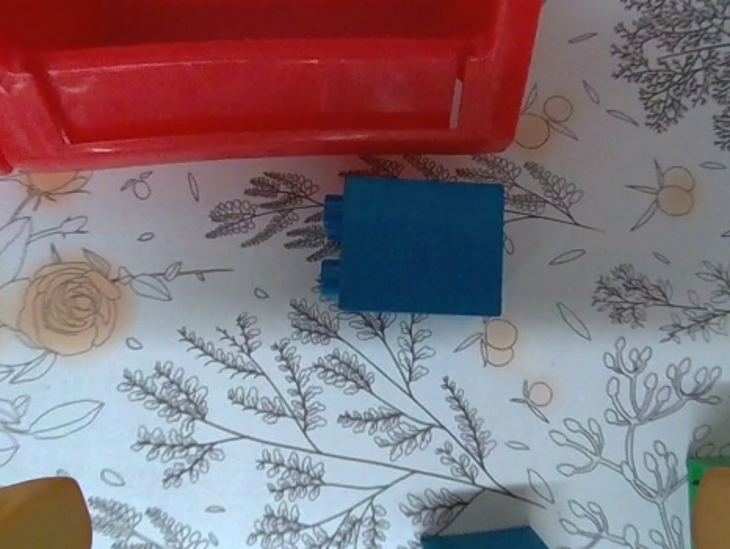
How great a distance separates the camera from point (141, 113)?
13.8cm

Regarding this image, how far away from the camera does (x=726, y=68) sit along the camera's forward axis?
0.18 metres

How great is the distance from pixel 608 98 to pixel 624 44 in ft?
0.06

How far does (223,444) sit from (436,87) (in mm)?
110

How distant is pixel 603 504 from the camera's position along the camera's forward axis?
171 mm

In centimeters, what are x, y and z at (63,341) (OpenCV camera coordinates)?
(-8.4, 1.8, 17.2)

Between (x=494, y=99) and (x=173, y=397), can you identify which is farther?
(x=173, y=397)

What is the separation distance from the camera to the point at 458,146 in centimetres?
15.0

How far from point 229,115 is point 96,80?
0.03 meters

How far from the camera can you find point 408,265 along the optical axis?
0.14m

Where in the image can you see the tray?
(240,55)

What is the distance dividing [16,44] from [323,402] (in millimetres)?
112

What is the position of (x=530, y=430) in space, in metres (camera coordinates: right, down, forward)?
(0.047, 0.044, 0.172)

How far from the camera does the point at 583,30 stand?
0.594 feet

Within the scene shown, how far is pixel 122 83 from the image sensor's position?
0.13m

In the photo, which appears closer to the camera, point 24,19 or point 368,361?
point 24,19

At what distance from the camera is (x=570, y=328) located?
6.88 inches
